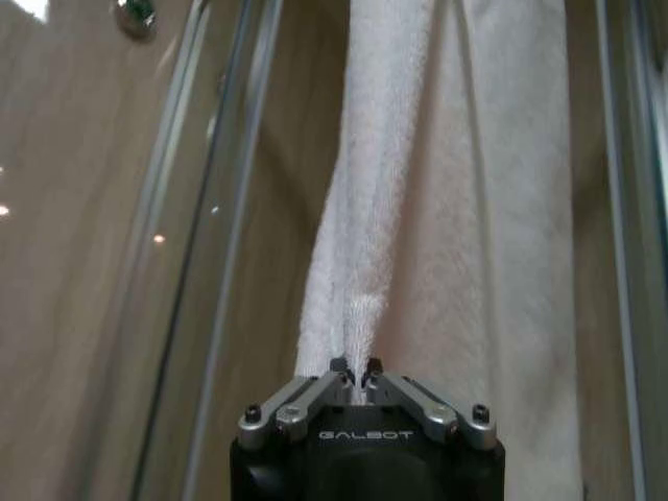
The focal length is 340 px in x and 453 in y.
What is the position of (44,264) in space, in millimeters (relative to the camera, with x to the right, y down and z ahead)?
(-443, 10, 501)

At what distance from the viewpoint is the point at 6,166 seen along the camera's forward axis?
0.49m

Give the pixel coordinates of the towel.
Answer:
(458, 208)

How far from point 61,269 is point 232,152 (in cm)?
29.9

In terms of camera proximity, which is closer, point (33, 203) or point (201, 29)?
point (33, 203)

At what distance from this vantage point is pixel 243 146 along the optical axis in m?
0.49

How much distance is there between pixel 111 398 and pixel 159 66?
43.6 centimetres

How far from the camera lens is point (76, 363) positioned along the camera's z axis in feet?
1.68

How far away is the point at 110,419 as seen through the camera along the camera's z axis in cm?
48.4

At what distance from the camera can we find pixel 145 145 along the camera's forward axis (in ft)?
1.93

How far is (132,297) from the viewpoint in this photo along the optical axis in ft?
1.72

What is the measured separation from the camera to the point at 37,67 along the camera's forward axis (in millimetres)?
520

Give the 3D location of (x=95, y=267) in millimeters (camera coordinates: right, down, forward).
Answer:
(-388, 15, 533)

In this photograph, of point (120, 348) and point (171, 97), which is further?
point (171, 97)

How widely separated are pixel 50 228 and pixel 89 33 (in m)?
0.25

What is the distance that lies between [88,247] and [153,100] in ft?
0.73

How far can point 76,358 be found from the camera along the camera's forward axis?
0.51m
